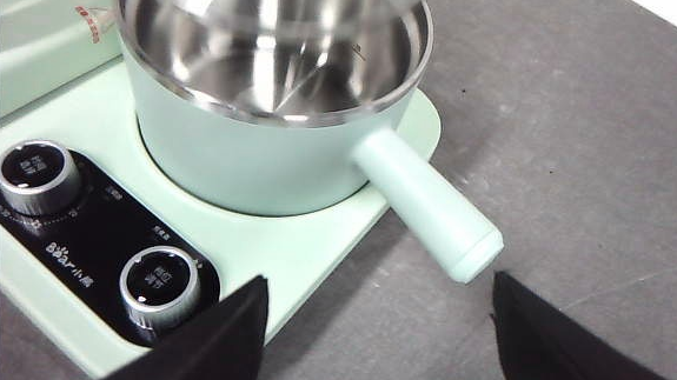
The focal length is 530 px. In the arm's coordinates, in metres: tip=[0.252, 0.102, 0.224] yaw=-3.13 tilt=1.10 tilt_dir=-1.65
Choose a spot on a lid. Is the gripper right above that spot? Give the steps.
Lid: at (349, 1)
Where the gripper would land: below the picture
Offset right in the picture ≈ -0.009 m
Offset up in the picture ≈ 0.215 m
Picture right, in the arm's axes = (cos(yaw), sin(yaw)) = (cos(-3.13), sin(-3.13)) = (-1.000, -0.012)
Picture up, in the arm's axes = (-sin(yaw), cos(yaw)) = (0.012, -1.000)
Move = offset right × picture right + offset up × picture up = -0.009 × (-1.000, -0.012) + 0.215 × (0.012, -1.000) = (0.012, -0.215) m
Target = tip + move = (0.252, 0.102) + (0.012, -0.215) = (0.264, -0.113) m
Length of the move = √(0.012² + (-0.215)²) = 0.215 m
Lined up (within 0.02 m)? 0.215 ≥ 0.02, so no
